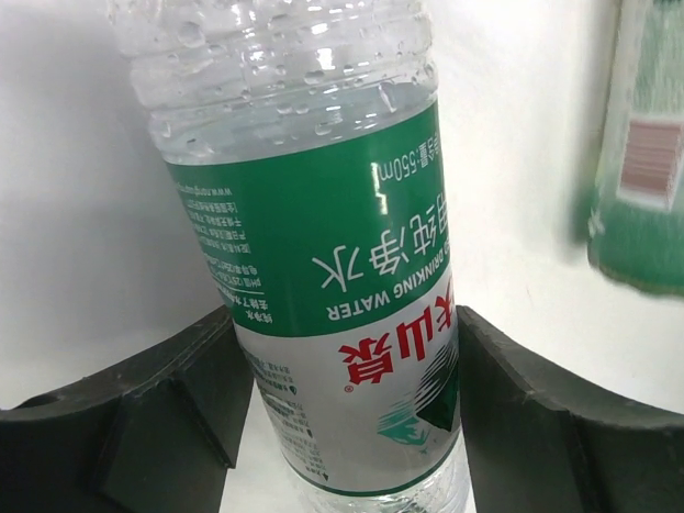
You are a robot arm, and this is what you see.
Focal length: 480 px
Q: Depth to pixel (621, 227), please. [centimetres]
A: 18.4cm
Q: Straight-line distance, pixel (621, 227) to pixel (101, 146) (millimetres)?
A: 184mm
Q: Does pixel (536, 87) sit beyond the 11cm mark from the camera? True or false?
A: true
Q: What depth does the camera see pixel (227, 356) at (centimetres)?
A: 11.9cm
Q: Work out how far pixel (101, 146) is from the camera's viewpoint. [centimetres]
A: 12.5cm
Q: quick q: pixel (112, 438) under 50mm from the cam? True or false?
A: false
